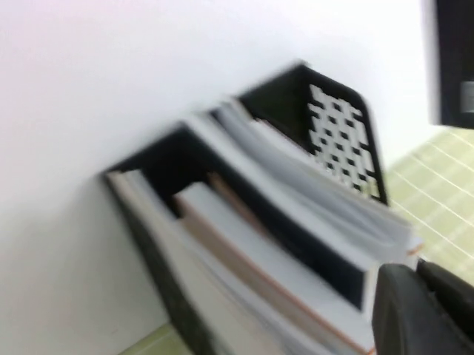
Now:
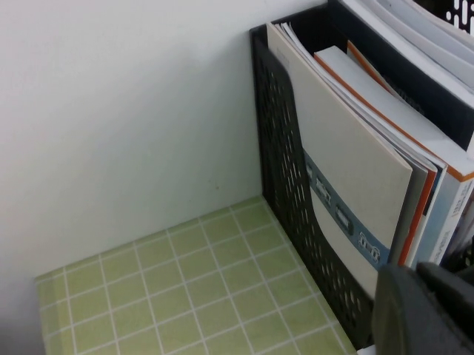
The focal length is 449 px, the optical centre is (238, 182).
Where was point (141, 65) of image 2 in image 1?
out of view
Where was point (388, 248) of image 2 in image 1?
out of view
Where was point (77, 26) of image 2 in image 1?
out of view
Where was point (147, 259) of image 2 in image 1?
out of view
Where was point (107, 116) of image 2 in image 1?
out of view
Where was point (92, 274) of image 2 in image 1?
out of view
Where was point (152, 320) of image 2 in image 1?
out of view
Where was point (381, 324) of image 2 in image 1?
on the gripper
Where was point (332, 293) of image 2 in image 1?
out of view
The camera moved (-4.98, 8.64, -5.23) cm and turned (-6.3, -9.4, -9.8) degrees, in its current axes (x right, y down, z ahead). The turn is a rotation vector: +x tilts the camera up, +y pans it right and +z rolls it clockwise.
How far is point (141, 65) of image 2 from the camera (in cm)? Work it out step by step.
Match in image 1: out of view, so can't triangulate
Estimated depth ≈ 46.7 cm
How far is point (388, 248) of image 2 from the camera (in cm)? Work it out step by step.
Match in image 1: out of view, so can't triangulate
Estimated depth ≈ 37.4 cm
